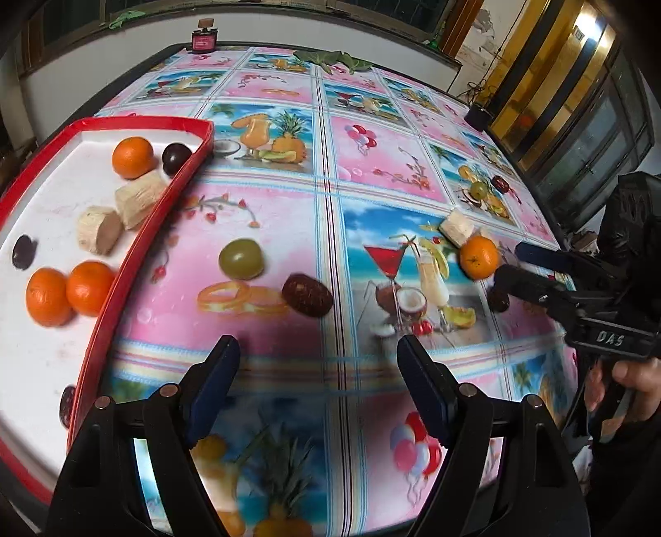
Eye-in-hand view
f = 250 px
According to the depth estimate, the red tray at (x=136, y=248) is 11 cm from the camera.
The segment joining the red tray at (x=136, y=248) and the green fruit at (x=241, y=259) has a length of 6 cm.
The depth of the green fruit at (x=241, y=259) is 14 cm.
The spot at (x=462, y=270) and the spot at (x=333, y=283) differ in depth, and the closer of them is the spot at (x=333, y=283).
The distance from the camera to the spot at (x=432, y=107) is 43 cm.
